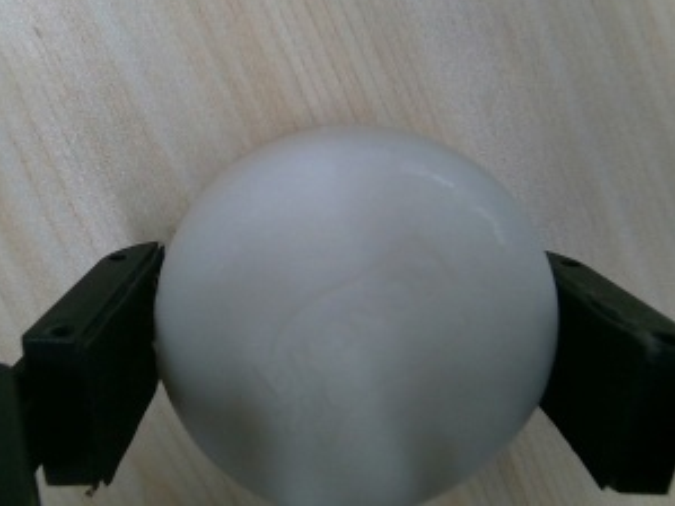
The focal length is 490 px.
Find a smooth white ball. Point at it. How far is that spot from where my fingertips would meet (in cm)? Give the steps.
Where the fingertips would meet: at (324, 263), depth ~ 11.2 cm
Smooth white ball: at (357, 292), depth ~ 6.6 cm
Ahead = object depth - fingertip depth = 6.6 - 11.2 = -4.6 cm
Right of the fingertips ~ 0.1 cm
Down from the fingertips ~ 0.1 cm
Distance = sqrt(ahead**2 + right**2 + down**2) = sqrt((-4.6)**2 + 0.1**2 + 0.1**2) = 4.6 cm
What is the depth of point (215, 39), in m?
0.100
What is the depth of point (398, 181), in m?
0.066
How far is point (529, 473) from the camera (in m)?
0.121
